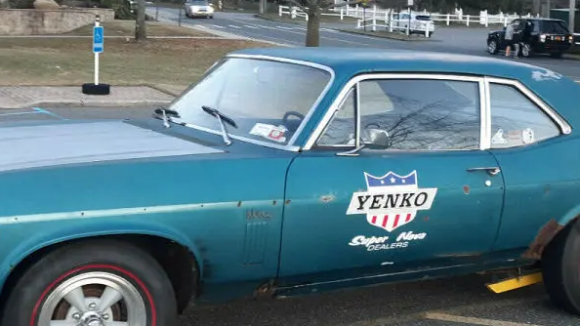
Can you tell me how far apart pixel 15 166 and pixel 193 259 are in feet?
2.85

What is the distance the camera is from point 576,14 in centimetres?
4646

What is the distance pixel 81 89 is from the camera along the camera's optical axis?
18241 mm

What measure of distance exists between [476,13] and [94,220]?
68.1 meters

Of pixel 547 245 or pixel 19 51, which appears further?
pixel 19 51

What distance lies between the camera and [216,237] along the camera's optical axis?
429 cm

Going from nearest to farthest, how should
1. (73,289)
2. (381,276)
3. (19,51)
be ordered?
(73,289) < (381,276) < (19,51)

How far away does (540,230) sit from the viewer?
5292mm

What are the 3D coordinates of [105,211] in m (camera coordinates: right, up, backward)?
(-0.77, -0.20, -4.03)

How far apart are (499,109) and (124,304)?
2410mm

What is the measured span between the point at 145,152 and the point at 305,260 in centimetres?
91

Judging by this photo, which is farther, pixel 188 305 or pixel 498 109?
pixel 498 109

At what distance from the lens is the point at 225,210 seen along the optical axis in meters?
4.30

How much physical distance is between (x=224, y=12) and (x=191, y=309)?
6522 centimetres

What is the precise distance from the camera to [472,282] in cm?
641

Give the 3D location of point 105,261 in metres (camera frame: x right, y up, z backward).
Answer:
(-0.77, -0.41, -4.05)

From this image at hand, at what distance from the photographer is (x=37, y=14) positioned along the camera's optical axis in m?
37.2

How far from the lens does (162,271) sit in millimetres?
4233

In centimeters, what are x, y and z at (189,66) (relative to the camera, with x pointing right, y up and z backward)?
(-260, 250, -2520)

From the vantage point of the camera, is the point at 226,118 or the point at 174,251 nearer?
the point at 174,251

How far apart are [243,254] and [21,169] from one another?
104 centimetres

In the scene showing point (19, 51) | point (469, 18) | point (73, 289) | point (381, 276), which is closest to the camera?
point (73, 289)

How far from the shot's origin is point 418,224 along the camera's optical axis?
482 centimetres
